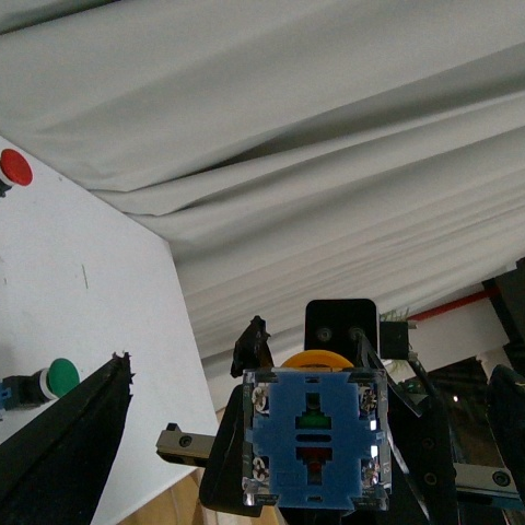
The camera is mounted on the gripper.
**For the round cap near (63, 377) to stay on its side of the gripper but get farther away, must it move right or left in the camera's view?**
Left.

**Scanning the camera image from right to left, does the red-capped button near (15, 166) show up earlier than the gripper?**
No.

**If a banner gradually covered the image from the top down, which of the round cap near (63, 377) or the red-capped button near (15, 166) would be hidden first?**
The red-capped button.

